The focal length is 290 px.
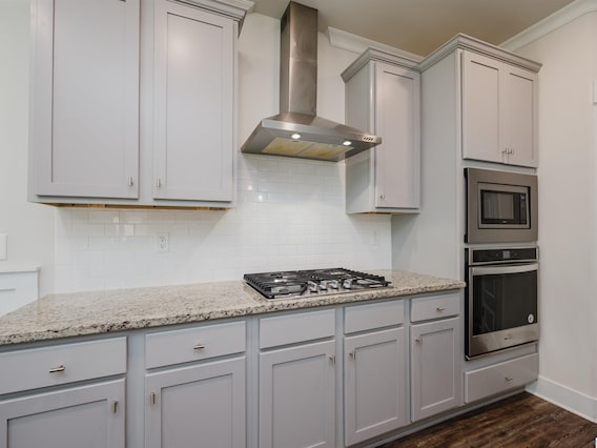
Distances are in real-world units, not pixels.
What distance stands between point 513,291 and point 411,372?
3.52 feet

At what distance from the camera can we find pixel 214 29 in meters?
1.66

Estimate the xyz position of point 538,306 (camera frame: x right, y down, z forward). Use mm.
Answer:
(1924, 664, 2395)

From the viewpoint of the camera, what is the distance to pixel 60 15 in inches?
52.3

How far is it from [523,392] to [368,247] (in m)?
1.70

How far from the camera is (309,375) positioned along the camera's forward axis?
154cm

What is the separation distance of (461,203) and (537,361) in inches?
58.6

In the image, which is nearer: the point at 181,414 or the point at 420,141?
the point at 181,414

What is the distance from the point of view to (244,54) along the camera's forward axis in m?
2.10

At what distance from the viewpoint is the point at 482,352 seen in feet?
6.84

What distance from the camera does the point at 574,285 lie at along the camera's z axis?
2.20 metres

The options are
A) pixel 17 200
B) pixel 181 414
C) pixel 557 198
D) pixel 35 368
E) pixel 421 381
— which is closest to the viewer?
pixel 35 368

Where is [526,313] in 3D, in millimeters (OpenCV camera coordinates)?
(1750, 694, 2295)

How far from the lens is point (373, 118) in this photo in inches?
86.1

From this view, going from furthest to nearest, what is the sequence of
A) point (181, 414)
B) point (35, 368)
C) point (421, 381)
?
point (421, 381)
point (181, 414)
point (35, 368)

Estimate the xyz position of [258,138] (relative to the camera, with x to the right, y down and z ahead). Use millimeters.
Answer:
(-258, -536, 1781)

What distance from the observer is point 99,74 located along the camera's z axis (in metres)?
1.40

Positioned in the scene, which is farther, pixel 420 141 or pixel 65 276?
pixel 420 141

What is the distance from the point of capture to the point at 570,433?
1.94 m

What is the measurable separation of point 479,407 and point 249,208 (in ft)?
7.51

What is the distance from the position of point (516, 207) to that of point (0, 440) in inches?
126

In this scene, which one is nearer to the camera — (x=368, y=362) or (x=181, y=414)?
(x=181, y=414)

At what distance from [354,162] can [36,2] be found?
2070mm
